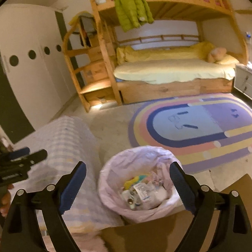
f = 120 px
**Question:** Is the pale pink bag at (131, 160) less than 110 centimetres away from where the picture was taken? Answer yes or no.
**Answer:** yes

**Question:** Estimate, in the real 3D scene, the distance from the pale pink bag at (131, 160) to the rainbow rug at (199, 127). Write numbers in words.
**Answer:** sixty-six centimetres

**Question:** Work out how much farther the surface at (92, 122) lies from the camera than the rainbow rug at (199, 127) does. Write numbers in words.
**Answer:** forty-six centimetres

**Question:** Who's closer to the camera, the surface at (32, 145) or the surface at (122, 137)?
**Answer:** the surface at (32, 145)

